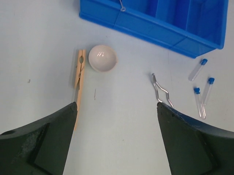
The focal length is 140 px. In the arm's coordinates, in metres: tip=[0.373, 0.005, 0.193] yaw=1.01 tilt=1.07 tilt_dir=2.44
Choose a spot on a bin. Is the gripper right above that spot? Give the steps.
Bin: pixel (153, 33)
Spot straight below the gripper: (98, 110)
Gap right in the image: about 0.122 m
Gap up in the image: about 0.178 m
Image right, in the arm's axes = (cos(yaw), sin(yaw)) = (cos(1.01), sin(1.01)) = (0.532, 0.847)
Image up, in the arm's axes = (-sin(yaw), cos(yaw)) = (-0.847, 0.532)
Move = gap right * image right + gap up * image up = 0.122 * (0.532, 0.847) + 0.178 * (-0.847, 0.532) = (-0.086, 0.198) m
Target = tip + move = (0.373, 0.005) + (-0.086, 0.198) = (0.287, 0.203) m
Distance to move = sqrt((-0.086)^2 + 0.198^2) = 0.216 m
Lined up (within 0.02 m)? 0.216 >= 0.02, so no
